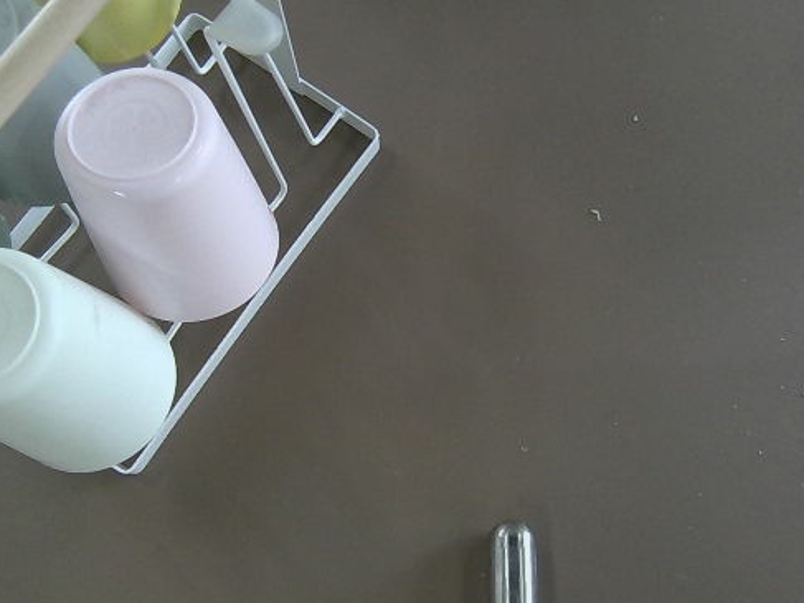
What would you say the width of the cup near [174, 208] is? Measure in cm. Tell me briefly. The cup near [174, 208] is approximately 6.3 centimeters in width.
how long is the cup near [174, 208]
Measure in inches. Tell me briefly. Along its longest axis, the cup near [174, 208] measures 3.9 inches.
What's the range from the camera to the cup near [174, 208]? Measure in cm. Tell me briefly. The distance between the lens and the cup near [174, 208] is 27.3 centimeters.
